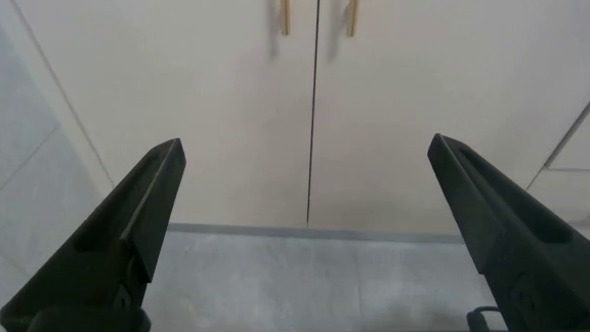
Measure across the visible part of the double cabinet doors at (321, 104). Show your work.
Physical size ~ 75.5 cm
Opposite edges: (71, 104), (585, 104)
Size in the image = 585 - 71 = 514 px
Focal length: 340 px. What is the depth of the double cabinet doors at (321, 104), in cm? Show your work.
Distance = focal length * physical size / size in the image = 340 * 75.5 / 514 = 49.9 cm
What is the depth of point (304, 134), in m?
0.53
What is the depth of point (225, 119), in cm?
51.4
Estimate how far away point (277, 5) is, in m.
0.40
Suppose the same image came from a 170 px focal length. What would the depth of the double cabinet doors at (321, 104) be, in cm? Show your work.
Distance = focal length * physical size / size in the image = 170 * 75.5 / 514 = 25.0 cm
